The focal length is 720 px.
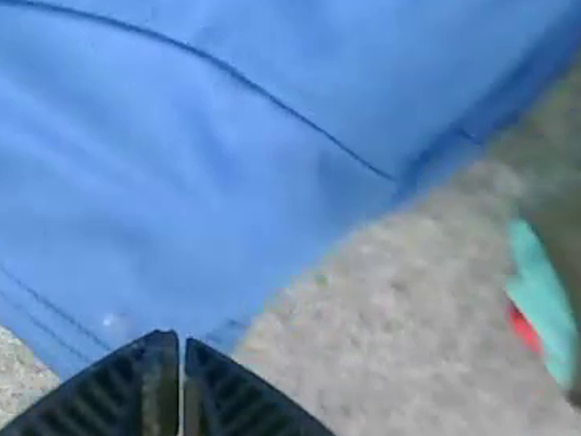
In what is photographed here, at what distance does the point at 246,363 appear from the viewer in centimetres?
20.0

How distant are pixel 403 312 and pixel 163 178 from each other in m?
0.073

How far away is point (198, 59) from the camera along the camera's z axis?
6.34 inches

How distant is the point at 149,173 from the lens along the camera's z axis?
0.173 meters

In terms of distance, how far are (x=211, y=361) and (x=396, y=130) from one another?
0.074 meters

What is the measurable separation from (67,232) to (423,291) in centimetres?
9.4

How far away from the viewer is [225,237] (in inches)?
7.16

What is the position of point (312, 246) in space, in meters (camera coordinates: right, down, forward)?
(0.005, 0.007, 0.184)

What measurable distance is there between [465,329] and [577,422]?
1.89 inches

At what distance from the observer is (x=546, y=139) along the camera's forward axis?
173mm

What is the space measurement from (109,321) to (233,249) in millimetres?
41

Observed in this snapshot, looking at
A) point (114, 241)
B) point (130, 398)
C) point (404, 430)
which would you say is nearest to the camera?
point (130, 398)

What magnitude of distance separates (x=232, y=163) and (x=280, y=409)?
7.6 centimetres

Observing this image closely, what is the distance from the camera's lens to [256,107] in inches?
6.57

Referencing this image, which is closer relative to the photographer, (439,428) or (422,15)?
(422,15)

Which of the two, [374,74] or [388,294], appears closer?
[374,74]

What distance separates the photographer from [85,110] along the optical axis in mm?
166

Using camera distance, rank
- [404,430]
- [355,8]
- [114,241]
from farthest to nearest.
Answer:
1. [404,430]
2. [114,241]
3. [355,8]

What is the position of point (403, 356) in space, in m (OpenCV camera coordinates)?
(0.031, 0.038, 0.201)

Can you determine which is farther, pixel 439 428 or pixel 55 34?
pixel 439 428

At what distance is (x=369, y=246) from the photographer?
185 mm

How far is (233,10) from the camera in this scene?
156mm

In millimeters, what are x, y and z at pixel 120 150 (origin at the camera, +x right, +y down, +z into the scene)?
(-41, -16, 170)
